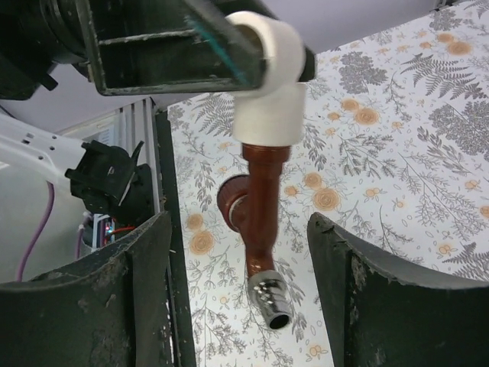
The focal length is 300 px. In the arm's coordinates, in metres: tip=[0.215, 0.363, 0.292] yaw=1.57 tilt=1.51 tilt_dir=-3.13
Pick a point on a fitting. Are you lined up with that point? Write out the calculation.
Fitting: pixel (267, 287)
Where the gripper would land if lowered straight down: (252, 249)
Gap right in the image ≈ 0.008 m
Gap up in the image ≈ -0.022 m
Image right, in the arm's axes = (cos(yaw), sin(yaw)) = (cos(1.57), sin(1.57)) = (0.001, 1.000)
Image up, in the arm's axes = (-sin(yaw), cos(yaw)) = (-1.000, 0.001)
Move = gap right × image right + gap up × image up = 0.008 × (0.001, 1.000) + (-0.022) × (-1.000, 0.001) = (0.022, 0.008) m
Target = tip + move = (0.215, 0.363) + (0.022, 0.008) = (0.237, 0.371) m
Distance to move = √(0.022² + 0.008²) = 0.023 m
Lined up (within 0.02 m)? 0.023 ≥ 0.02, so no
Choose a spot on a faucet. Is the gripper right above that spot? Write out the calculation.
Faucet: pixel (269, 112)
Where the gripper would land if lowered straight down: (252, 249)
Gap right in the image ≈ 0.023 m
Gap up in the image ≈ 0.035 m
Image right, in the arm's axes = (cos(yaw), sin(yaw)) = (cos(1.57), sin(1.57)) = (0.001, 1.000)
Image up, in the arm's axes = (-sin(yaw), cos(yaw)) = (-1.000, 0.001)
Move = gap right × image right + gap up × image up = 0.023 × (0.001, 1.000) + 0.035 × (-1.000, 0.001) = (-0.035, 0.023) m
Target = tip + move = (0.215, 0.363) + (-0.035, 0.023) = (0.180, 0.386) m
Distance to move = √((-0.035)² + 0.023²) = 0.042 m
Lined up (within 0.02 m)? 0.042 ≥ 0.02, so no
